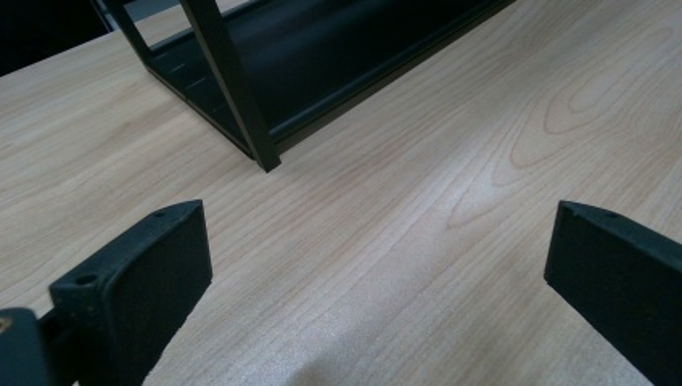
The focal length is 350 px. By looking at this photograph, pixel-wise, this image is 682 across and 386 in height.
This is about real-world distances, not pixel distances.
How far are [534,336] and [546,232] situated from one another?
62mm

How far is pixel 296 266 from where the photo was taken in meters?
0.206

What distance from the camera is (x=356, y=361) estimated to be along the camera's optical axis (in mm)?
165

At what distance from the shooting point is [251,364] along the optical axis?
17.2 cm

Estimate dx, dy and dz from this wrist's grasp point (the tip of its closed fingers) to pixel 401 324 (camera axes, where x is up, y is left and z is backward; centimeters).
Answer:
(-5.7, -2.0, -6.0)

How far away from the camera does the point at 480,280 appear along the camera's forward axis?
0.181 meters

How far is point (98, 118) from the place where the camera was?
1.242ft

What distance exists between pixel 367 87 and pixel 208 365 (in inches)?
9.70

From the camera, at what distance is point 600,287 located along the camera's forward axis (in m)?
0.078

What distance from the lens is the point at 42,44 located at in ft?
4.260

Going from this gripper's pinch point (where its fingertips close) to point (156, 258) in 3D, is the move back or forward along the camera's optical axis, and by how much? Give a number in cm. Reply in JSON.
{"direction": "back", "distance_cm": 4.2}

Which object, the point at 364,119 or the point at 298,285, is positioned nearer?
the point at 298,285

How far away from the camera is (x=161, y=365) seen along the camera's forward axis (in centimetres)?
17.8

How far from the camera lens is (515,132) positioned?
252mm

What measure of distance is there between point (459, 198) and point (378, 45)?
0.200 meters

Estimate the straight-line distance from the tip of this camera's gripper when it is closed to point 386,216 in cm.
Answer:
10.9

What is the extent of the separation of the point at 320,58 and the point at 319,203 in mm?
180

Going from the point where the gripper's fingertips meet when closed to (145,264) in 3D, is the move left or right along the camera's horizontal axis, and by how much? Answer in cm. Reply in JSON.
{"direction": "left", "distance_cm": 4.8}

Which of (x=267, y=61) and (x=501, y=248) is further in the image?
(x=267, y=61)

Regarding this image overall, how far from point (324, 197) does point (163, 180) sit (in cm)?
14.0

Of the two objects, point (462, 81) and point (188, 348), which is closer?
point (188, 348)

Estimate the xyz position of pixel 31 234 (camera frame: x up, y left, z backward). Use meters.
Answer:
(-0.031, 0.237, -0.265)

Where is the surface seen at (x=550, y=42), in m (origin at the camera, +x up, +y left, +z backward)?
(0.143, -0.198, -0.327)

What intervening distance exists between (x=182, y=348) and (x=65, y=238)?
14.8 cm

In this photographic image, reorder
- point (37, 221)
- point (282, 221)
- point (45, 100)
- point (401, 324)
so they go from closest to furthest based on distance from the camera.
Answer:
point (401, 324) < point (282, 221) < point (37, 221) < point (45, 100)

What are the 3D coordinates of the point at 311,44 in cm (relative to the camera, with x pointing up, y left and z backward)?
(16.1, 3.2, -37.5)

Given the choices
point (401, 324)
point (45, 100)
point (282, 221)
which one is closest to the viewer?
point (401, 324)
